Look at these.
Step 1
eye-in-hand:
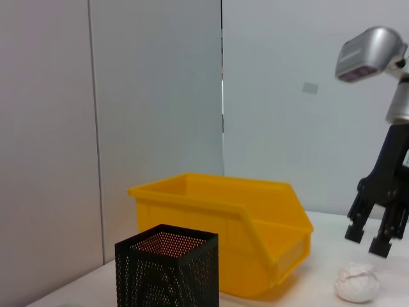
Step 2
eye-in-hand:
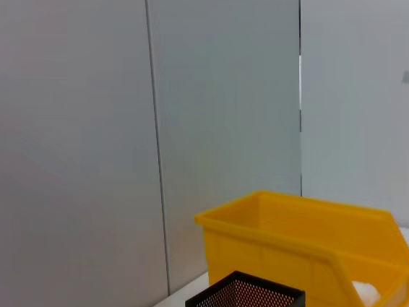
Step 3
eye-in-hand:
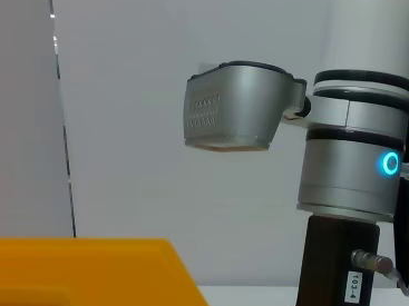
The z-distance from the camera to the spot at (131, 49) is 85.8 centimeters.
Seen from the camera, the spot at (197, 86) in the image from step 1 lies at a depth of 80.9 centimeters.
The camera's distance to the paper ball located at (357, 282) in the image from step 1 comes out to 45.2 centimeters.
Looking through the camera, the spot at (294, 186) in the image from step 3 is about 81.7 centimeters away.
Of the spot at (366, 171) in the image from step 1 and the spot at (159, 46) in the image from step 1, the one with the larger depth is the spot at (366, 171) in the image from step 1.
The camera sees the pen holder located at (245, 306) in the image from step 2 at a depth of 40.4 centimeters.
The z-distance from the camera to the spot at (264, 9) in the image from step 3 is 80.9 centimeters.
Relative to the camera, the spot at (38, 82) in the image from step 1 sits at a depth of 47.4 centimeters.
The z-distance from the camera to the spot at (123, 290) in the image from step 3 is 54.0 centimeters.
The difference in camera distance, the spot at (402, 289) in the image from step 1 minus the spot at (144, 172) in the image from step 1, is -16.8 centimeters.
